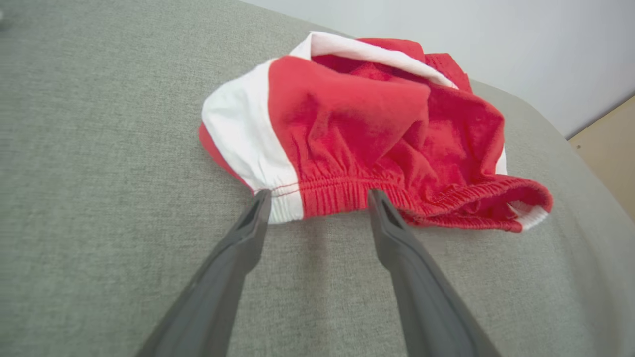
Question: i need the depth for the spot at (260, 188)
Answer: Approximately 0.109 m.

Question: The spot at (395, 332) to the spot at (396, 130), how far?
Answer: Approximately 0.108 m.

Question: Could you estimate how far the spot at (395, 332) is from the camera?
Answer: Approximately 0.126 m.

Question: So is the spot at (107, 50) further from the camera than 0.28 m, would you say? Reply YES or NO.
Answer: NO.

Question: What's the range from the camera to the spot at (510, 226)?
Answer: Approximately 0.154 m.

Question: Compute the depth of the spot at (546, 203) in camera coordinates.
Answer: Approximately 0.152 m.

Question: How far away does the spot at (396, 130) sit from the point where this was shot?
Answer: Approximately 0.125 m.

